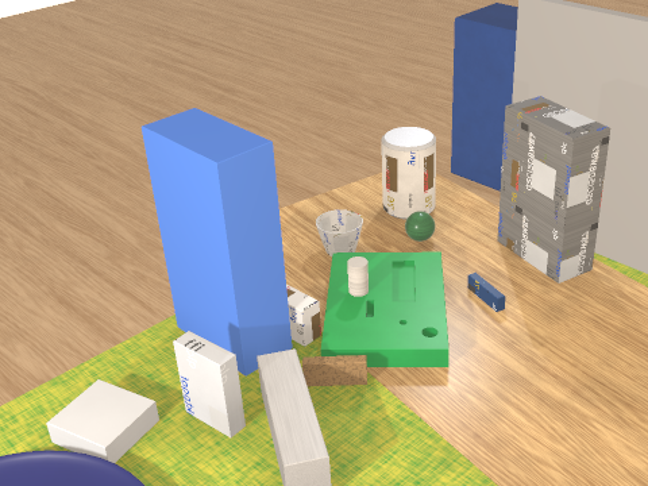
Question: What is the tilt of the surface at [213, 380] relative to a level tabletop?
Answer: approximately 90 deg

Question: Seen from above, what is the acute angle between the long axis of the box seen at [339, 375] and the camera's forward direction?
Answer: approximately 86 deg

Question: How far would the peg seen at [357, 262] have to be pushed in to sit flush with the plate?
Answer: approximately 4.0cm

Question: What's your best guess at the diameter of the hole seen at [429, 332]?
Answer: approximately 1.8cm

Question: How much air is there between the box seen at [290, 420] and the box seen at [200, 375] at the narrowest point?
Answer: approximately 2.2cm

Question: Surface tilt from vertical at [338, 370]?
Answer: approximately 1 deg

